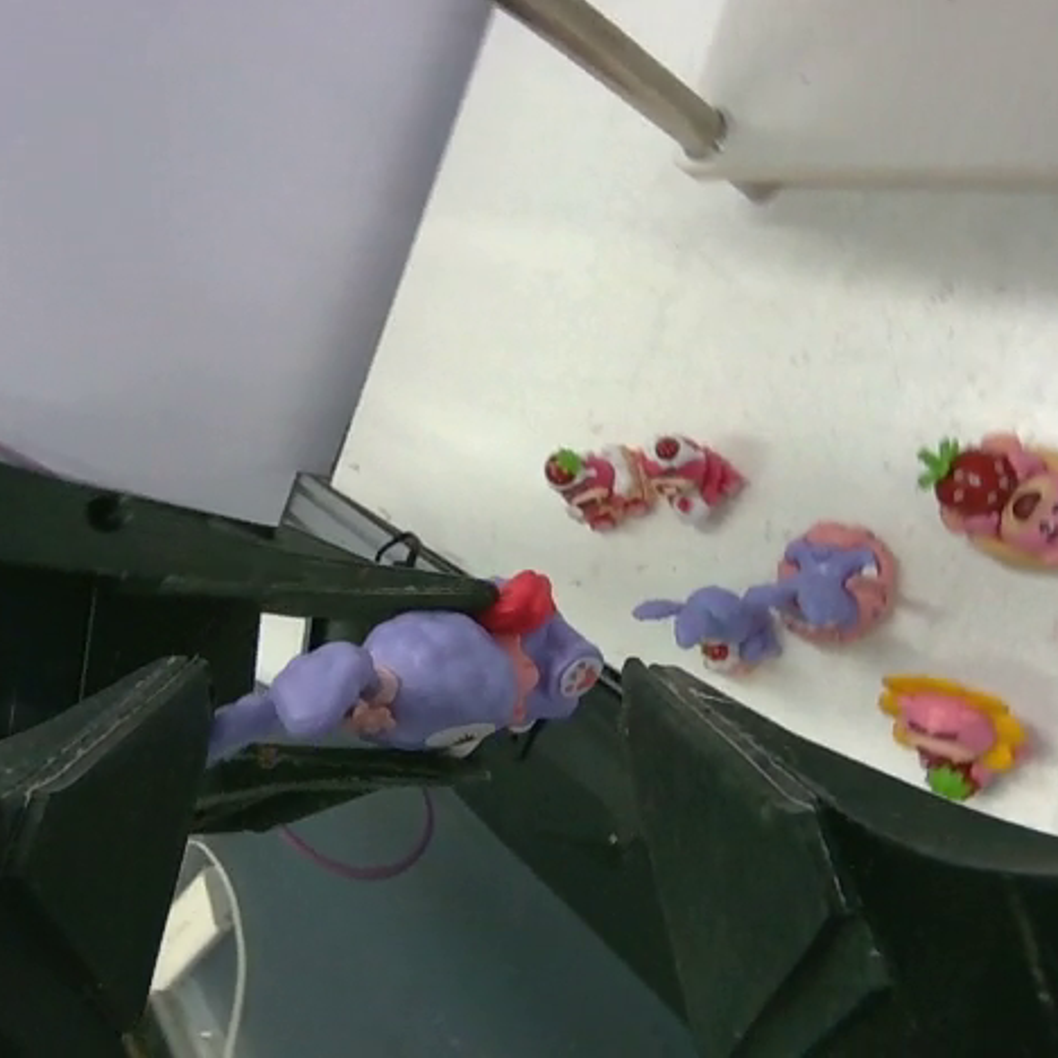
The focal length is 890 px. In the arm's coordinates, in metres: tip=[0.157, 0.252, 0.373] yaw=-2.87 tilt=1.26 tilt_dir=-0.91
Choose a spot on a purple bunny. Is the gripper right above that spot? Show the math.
Purple bunny: pixel (435, 679)
Going straight down, the gripper lands at: (1047, 673)
Error right in the picture ≈ -0.013 m
Error up in the picture ≈ -0.009 m
Picture right, in the arm's axes = (cos(yaw), sin(yaw)) = (cos(-2.87), sin(-2.87)) = (-0.963, -0.268)
Picture up, in the arm's axes = (-sin(yaw), cos(yaw)) = (0.268, -0.963)
Move = error right * picture right + error up * picture up = -0.013 * (-0.963, -0.268) + (-0.009) * (0.268, -0.963) = (0.010, 0.012) m
Target = tip + move = (0.157, 0.252) + (0.010, 0.012) = (0.167, 0.264) m
Distance to move = sqrt(0.010^2 + 0.012^2) = 0.016 m
Lined up (within 0.02 m)? 0.016 < 0.02, so yes
